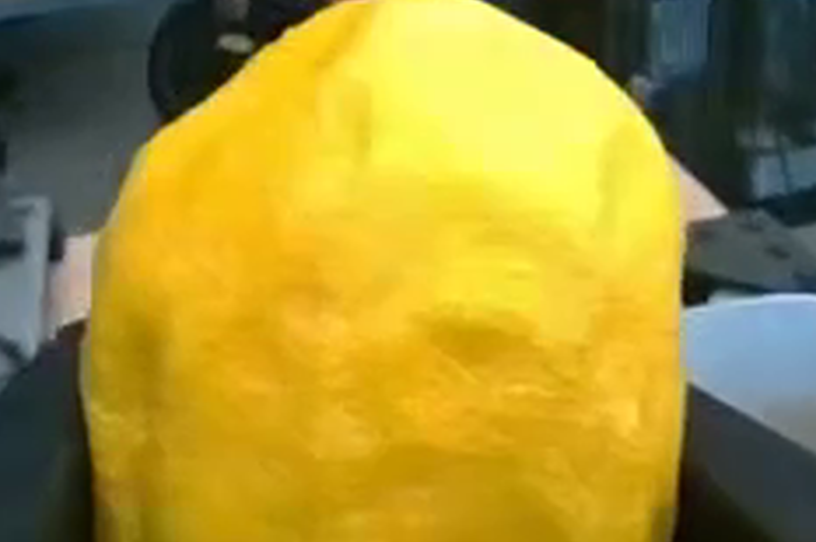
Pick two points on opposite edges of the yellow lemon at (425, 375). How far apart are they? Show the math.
Real size ≈ 4.2 cm
Opposite edges: (85, 375), (684, 375)
Size in the image = 684 - 85 = 599 px
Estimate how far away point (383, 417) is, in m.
0.071
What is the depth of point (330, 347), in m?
0.072
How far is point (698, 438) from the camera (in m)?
0.085
